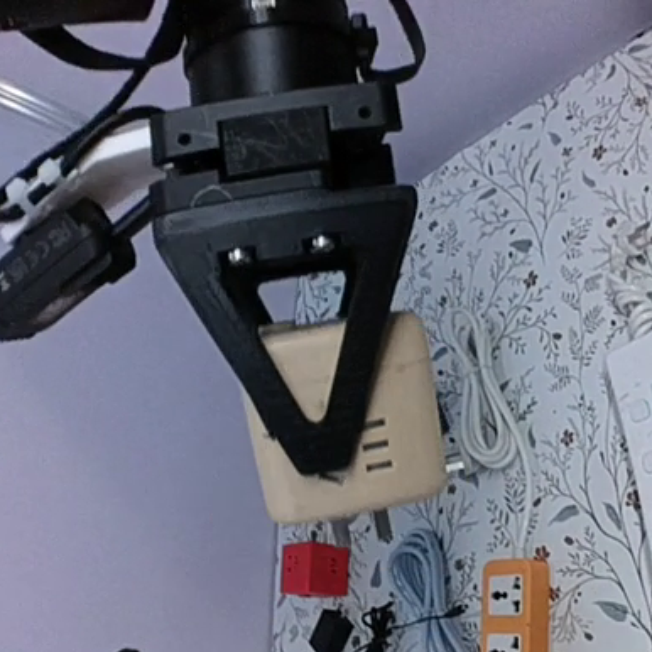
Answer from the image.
Query: What width must the gripper clear to close on the red cube at x=313, y=566? Reply in plain English.
Result: That'd be about 7.5cm.
Query: distance from the red cube at x=313, y=566 to the beige socket cube at x=396, y=468? Reply in plain English.
Result: Straight line: 48.1cm.
Query: Could you estimate how far the beige socket cube at x=396, y=468 is from the camera? Reply in plain English.
Result: Its depth is about 17.8cm.
